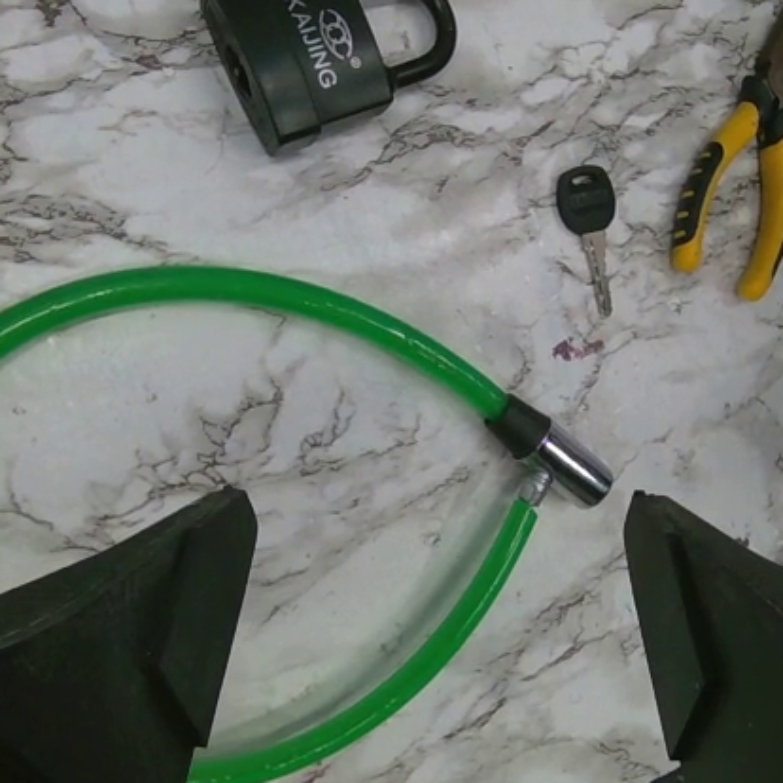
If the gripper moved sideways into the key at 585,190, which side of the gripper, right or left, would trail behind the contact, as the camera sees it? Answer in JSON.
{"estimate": "left"}

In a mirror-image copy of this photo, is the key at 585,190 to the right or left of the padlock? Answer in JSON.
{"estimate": "left"}

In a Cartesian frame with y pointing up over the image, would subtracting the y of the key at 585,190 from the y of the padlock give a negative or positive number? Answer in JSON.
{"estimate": "positive"}

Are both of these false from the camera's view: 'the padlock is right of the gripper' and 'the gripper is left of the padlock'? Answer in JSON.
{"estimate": "yes"}

